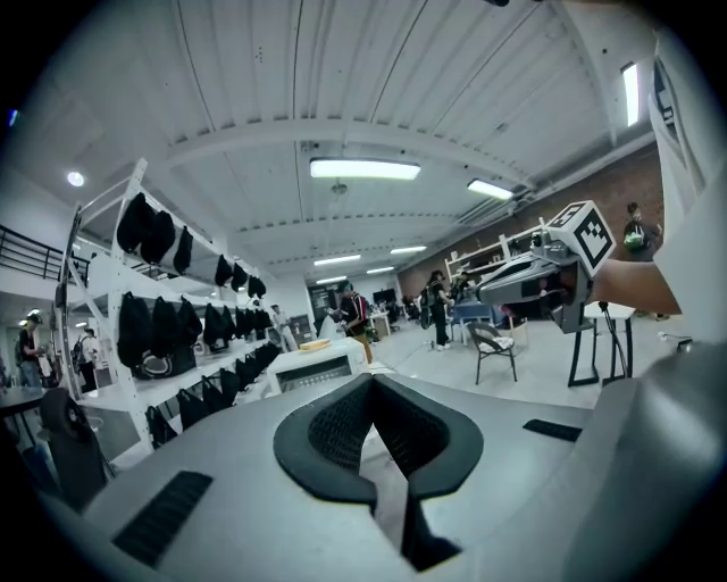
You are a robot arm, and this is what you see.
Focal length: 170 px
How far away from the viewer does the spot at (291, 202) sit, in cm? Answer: 239.4 centimetres
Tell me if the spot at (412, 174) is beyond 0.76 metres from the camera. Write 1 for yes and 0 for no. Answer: 1
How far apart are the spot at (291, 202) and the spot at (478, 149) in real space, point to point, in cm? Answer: 289.8 centimetres
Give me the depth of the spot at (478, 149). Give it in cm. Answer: 178.2 centimetres
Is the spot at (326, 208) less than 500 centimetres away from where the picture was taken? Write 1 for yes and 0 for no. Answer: 1
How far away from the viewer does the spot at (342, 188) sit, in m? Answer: 1.784 metres
